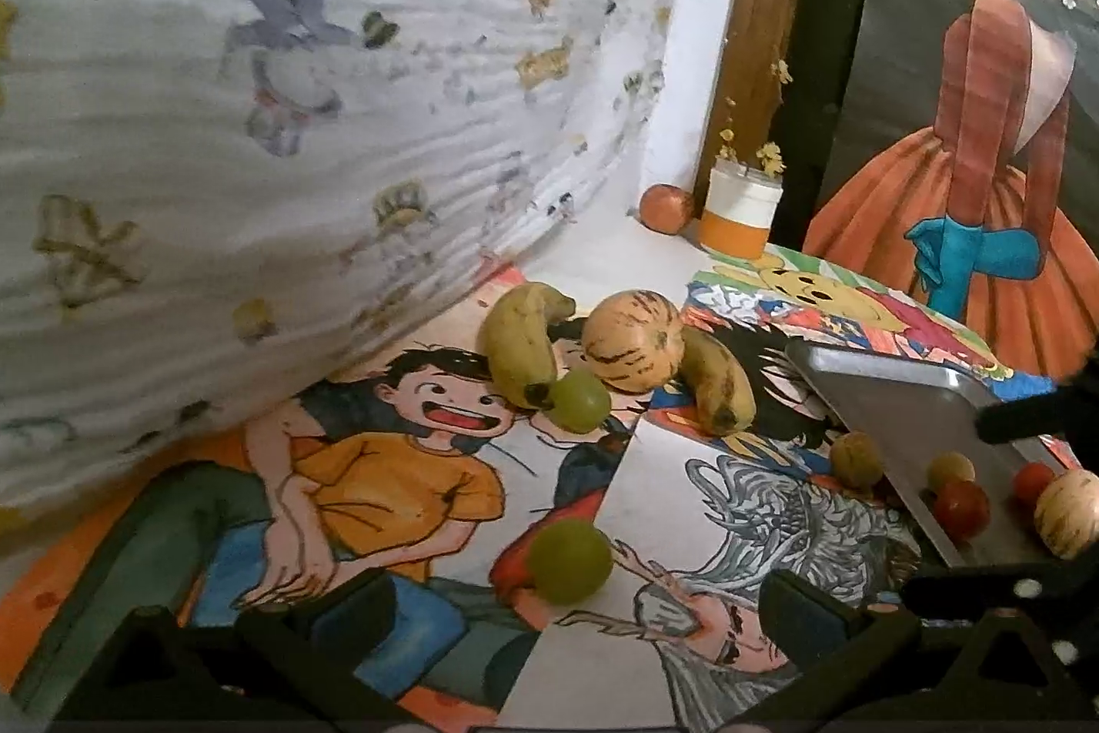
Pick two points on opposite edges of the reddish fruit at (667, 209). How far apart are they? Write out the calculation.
Real span ≈ 6.5 cm
Edge pixels: (638, 202), (693, 216)
Apparent span = sqrt((693 - 638)^2 + (216 - 202)^2) = 57 px
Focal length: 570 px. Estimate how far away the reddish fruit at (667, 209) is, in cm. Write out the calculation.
Depth = focal length * real span / apparent span = 570 * 6.5 / 57 = 65.0 cm
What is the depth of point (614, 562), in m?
0.190
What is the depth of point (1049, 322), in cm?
71.6
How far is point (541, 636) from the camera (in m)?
0.159
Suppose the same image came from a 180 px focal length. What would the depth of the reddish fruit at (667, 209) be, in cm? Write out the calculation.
Depth = focal length * real span / apparent span = 180 * 6.5 / 57 = 20.5 cm
